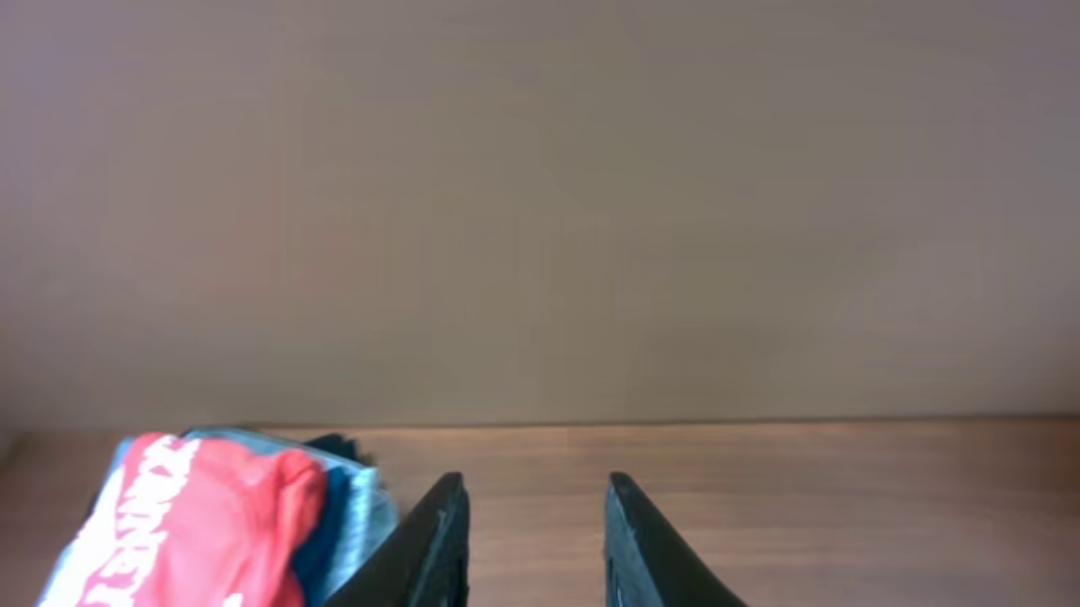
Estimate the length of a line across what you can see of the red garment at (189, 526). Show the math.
Real size ≈ 16.4 cm
Endpoints: (115, 519), (305, 538)
Apparent size = √((305 − 115)² + (538 − 519)²) = 191 px
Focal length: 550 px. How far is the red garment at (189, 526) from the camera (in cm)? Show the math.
Depth = focal length × real size ÷ apparent size = 550 × 16.4 ÷ 191 = 47.2 cm
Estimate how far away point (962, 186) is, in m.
0.47
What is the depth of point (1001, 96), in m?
0.42
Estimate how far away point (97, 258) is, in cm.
51.4
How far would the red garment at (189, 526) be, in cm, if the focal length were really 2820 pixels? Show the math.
Depth = focal length × real size ÷ apparent size = 2820 × 16.4 ÷ 191 = 242.1 cm
